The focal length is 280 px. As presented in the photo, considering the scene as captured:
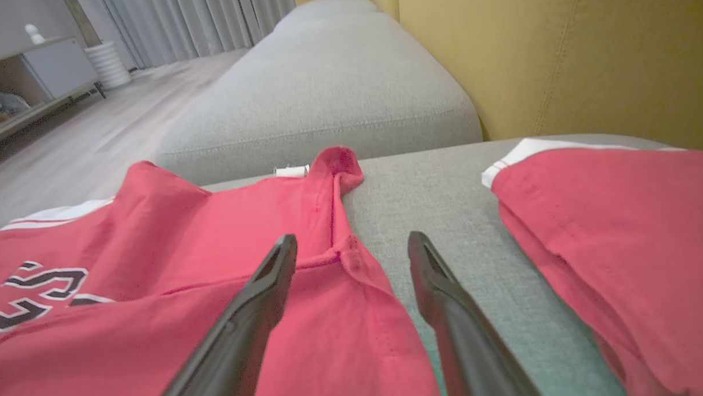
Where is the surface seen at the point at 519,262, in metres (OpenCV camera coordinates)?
(0.090, 0.035, 0.149)

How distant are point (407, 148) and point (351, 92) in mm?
133

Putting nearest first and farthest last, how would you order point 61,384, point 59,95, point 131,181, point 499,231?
point 61,384
point 499,231
point 131,181
point 59,95

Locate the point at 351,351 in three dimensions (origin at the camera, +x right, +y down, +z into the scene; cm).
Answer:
(0.0, 6.4, 11.3)

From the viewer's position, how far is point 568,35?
317 mm

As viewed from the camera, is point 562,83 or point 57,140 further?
point 57,140

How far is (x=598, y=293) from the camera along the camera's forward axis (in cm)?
10.6

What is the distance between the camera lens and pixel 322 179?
0.686 feet

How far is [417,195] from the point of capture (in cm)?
21.1

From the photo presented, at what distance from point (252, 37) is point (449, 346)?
3664 millimetres

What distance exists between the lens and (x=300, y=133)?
0.435 meters

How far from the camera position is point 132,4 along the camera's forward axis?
2.846 metres

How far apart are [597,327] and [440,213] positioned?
0.333 feet

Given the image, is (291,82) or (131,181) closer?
(131,181)

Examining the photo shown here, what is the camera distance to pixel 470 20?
1.649 feet

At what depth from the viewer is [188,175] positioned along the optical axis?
449 mm

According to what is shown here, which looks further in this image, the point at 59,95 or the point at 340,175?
the point at 59,95

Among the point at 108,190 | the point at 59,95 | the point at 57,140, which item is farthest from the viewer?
the point at 59,95

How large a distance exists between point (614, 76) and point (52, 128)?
9.587 feet

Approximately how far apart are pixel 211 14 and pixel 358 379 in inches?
147.01

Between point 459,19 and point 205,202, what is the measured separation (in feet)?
1.878

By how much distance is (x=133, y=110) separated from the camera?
1.901m

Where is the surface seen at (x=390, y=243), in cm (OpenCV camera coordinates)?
(2.4, 2.8, 17.1)
